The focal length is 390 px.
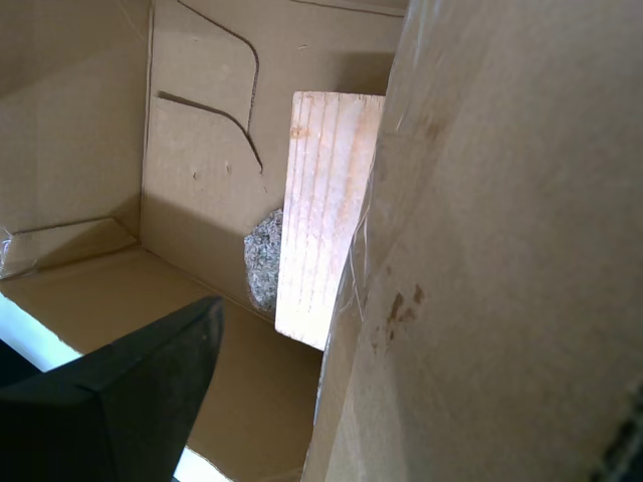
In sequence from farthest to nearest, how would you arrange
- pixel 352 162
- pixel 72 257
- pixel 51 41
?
1. pixel 72 257
2. pixel 51 41
3. pixel 352 162

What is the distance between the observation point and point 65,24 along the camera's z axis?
0.724ft

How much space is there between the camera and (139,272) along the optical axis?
0.290m

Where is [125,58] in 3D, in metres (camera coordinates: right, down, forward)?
(-0.137, -0.126, 0.257)

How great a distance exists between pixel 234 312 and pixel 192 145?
0.120m

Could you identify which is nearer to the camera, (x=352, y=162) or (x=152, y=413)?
(x=152, y=413)

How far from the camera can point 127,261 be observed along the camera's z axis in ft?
0.980

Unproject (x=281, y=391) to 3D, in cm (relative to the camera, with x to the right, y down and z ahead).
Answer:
(-2.6, 8.0, 21.3)

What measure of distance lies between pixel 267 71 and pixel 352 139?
0.305ft

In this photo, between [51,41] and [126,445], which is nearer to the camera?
[126,445]

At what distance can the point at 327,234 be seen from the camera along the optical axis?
183 millimetres

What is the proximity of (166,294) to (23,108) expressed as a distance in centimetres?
13.9

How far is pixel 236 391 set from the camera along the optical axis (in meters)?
0.206

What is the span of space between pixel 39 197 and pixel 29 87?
6.5cm

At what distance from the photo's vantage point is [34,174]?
0.767 ft

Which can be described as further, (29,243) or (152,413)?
(29,243)

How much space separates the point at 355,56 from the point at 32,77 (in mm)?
182

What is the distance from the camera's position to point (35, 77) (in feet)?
0.712

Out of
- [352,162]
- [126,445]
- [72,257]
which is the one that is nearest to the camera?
[126,445]

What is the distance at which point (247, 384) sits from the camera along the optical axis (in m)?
0.212

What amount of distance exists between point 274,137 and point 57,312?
0.168 metres

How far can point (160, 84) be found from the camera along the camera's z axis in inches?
10.65

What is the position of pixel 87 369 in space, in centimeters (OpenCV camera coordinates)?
(-3.9, 2.0, 6.2)
